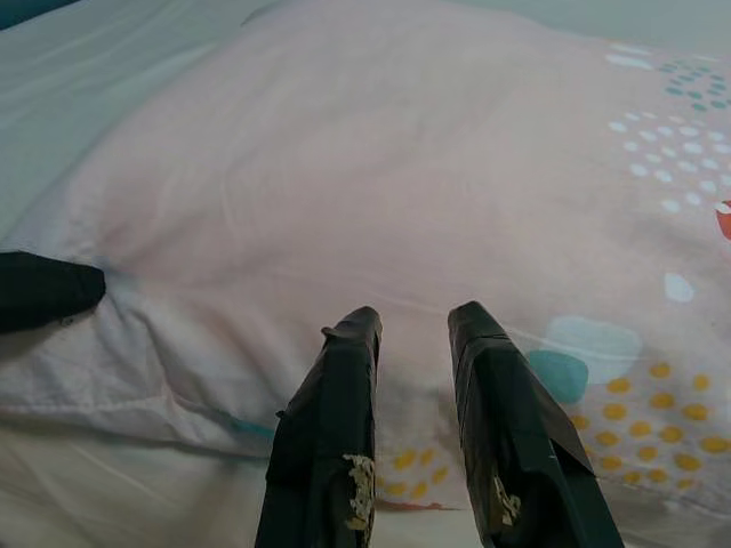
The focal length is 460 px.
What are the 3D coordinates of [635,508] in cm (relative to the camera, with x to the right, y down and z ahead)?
(11.1, 9.8, 18.8)

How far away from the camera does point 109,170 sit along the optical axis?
0.660 feet

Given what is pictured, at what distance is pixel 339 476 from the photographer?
62mm

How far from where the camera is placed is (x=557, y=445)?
0.213ft

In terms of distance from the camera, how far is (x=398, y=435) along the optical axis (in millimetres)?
184

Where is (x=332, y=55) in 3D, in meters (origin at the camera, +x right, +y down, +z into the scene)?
(-0.017, -0.111, 0.243)

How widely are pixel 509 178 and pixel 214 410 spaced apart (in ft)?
0.526

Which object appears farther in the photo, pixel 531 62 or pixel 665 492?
pixel 531 62

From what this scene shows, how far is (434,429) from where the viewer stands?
0.182 meters

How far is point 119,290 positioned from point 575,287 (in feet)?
0.580

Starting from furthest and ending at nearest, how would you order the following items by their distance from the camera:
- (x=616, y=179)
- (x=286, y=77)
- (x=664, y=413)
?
1. (x=286, y=77)
2. (x=616, y=179)
3. (x=664, y=413)

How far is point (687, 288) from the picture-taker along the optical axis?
173mm

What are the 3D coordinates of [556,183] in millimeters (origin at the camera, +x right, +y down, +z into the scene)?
(78, -35, 189)

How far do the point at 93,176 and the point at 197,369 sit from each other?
9.6cm

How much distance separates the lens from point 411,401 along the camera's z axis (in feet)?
0.581

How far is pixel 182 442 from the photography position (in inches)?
8.36

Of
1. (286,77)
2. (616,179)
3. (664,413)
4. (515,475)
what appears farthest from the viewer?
(286,77)

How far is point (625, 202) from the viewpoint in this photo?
186 millimetres

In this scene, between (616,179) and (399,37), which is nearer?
(616,179)

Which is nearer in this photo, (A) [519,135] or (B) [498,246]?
(B) [498,246]

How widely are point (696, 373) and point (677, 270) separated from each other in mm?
39

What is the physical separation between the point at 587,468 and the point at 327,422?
38 mm
